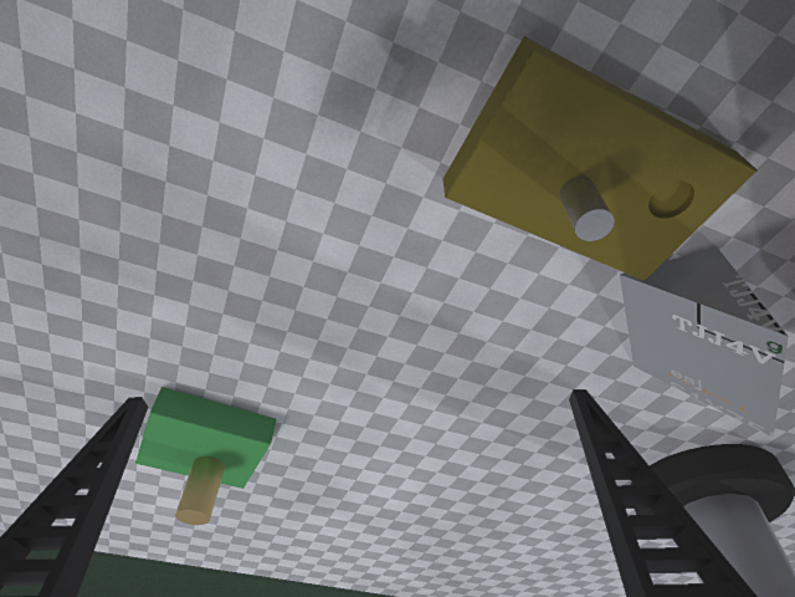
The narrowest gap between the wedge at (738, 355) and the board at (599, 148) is 0.6 centimetres.
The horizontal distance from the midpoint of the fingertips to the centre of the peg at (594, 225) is 7.2 centimetres.
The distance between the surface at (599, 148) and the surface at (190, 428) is 23.0 centimetres.
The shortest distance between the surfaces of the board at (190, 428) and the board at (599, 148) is 17.2 centimetres.
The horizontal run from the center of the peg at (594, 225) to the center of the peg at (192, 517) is 24.1 centimetres.
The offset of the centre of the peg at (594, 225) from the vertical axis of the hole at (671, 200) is 3.3 centimetres.
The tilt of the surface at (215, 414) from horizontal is 90°.
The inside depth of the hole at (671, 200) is 0.3 centimetres.
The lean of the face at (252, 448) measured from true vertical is 90°.
